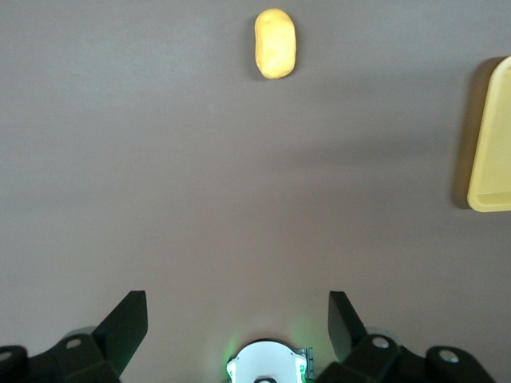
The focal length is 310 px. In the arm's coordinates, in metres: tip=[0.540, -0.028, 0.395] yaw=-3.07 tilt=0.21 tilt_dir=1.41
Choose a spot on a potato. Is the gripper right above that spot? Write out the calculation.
Potato: at (275, 37)
Going straight down, the gripper lands at: (262, 164)
Offset right in the image: about 0.024 m
Offset up in the image: about 0.190 m
Image right, in the arm's axes = (cos(yaw), sin(yaw)) = (cos(-3.07), sin(-3.07)) = (-0.997, -0.072)
Image up, in the arm's axes = (-sin(yaw), cos(yaw)) = (0.072, -0.997)
Move = offset right * image right + offset up * image up = 0.024 * (-0.997, -0.072) + 0.190 * (0.072, -0.997) = (-0.010, -0.191) m
New position = tip + move = (0.540, -0.028) + (-0.010, -0.191) = (0.530, -0.219) m
Length of the move = sqrt((-0.010)^2 + (-0.191)^2) = 0.191 m
Lined up (within 0.02 m)? 0.191 >= 0.02, so no
